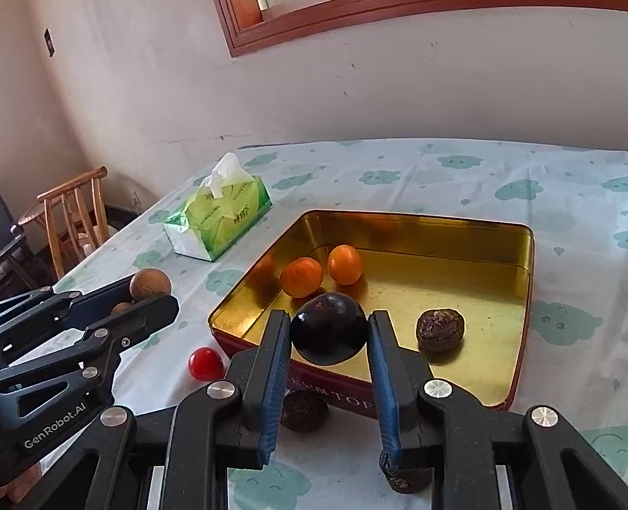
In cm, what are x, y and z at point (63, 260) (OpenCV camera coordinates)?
(-105.7, 4.2, 125.4)

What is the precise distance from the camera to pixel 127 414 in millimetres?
68

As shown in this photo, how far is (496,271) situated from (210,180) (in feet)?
1.21

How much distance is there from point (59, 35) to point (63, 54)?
5.09 inches

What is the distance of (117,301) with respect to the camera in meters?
0.18

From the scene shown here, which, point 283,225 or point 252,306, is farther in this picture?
point 283,225

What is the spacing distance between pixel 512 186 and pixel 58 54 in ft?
8.51

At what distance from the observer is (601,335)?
0.21 metres

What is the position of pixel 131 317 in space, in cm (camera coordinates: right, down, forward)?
(-9.2, 3.2, 16.2)

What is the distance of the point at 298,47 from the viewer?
2.452 ft

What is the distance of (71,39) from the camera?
1415 millimetres

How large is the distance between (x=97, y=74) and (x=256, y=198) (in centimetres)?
163.9

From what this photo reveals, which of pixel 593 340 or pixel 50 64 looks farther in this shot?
pixel 50 64

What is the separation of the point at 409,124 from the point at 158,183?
1.37m

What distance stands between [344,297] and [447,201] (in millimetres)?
345

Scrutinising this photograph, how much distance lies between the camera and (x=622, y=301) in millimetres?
218

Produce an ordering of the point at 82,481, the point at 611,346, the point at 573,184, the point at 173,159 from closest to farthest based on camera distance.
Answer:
the point at 82,481 → the point at 611,346 → the point at 573,184 → the point at 173,159

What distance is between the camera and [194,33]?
0.91m

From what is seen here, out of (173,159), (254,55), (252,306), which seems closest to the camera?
(252,306)

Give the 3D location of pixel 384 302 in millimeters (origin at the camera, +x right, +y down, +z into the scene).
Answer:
(63, 44, 319)

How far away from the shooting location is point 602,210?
313mm

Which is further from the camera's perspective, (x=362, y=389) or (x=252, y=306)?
(x=252, y=306)

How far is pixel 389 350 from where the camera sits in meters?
0.10
